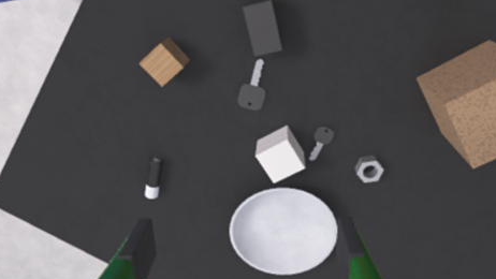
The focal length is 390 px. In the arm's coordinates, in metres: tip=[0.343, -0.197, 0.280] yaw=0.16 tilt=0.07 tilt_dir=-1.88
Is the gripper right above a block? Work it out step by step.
Block: at (263, 26)
Going straight down, the gripper lands at: (267, 64)
Error right in the image: about -0.002 m
Error up in the image: about 0.044 m
Image right, in the arm's axes = (cos(yaw), sin(yaw)) = (cos(0.16), sin(0.16)) = (0.987, 0.159)
Image up, in the arm's axes = (-sin(yaw), cos(yaw)) = (-0.159, 0.987)
Move = error right * image right + error up * image up = -0.002 * (0.987, 0.159) + 0.044 * (-0.159, 0.987) = (-0.009, 0.043) m
Target = tip + move = (0.343, -0.197) + (-0.009, 0.043) = (0.334, -0.154) m
Distance to move = sqrt((-0.009)^2 + 0.043^2) = 0.044 m
Lined up (within 0.02 m)? 0.044 >= 0.02, so no
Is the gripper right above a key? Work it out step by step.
Key: at (252, 90)
Going straight down, the gripper lands at: (267, 64)
Error right in the image: about -0.015 m
Error up in the image: about -0.027 m
Image right, in the arm's axes = (cos(yaw), sin(yaw)) = (cos(0.16), sin(0.16)) = (0.987, 0.159)
Image up, in the arm's axes = (-sin(yaw), cos(yaw)) = (-0.159, 0.987)
Move = error right * image right + error up * image up = -0.015 * (0.987, 0.159) + (-0.027) * (-0.159, 0.987) = (-0.011, -0.029) m
Target = tip + move = (0.343, -0.197) + (-0.011, -0.029) = (0.332, -0.226) m
Distance to move = sqrt((-0.011)^2 + (-0.029)^2) = 0.031 m
Lined up (within 0.02 m)? 0.031 >= 0.02, so no
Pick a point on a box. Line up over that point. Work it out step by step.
Box: at (486, 101)
Going straight down, the gripper lands at: (267, 64)
Error right in the image: about 0.187 m
Error up in the image: about -0.010 m
Image right, in the arm's axes = (cos(yaw), sin(yaw)) = (cos(0.16), sin(0.16)) = (0.987, 0.159)
Image up, in the arm's axes = (-sin(yaw), cos(yaw)) = (-0.159, 0.987)
Move = error right * image right + error up * image up = 0.187 * (0.987, 0.159) + (-0.010) * (-0.159, 0.987) = (0.186, 0.020) m
Target = tip + move = (0.343, -0.197) + (0.186, 0.020) = (0.529, -0.177) m
Distance to move = sqrt(0.186^2 + 0.020^2) = 0.187 m
Lined up before the move (within 0.02 m)? 0.187 >= 0.02, so no
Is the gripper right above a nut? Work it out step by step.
Nut: at (372, 174)
Going straight down, the gripper lands at: (267, 64)
Error right in the image: about 0.118 m
Error up in the image: about -0.124 m
Image right, in the arm's axes = (cos(yaw), sin(yaw)) = (cos(0.16), sin(0.16)) = (0.987, 0.159)
Image up, in the arm's axes = (-sin(yaw), cos(yaw)) = (-0.159, 0.987)
Move = error right * image right + error up * image up = 0.118 * (0.987, 0.159) + (-0.124) * (-0.159, 0.987) = (0.136, -0.104) m
Target = tip + move = (0.343, -0.197) + (0.136, -0.104) = (0.479, -0.301) m
Distance to move = sqrt(0.136^2 + (-0.104)^2) = 0.171 m
Lined up (within 0.02 m)? 0.171 >= 0.02, so no
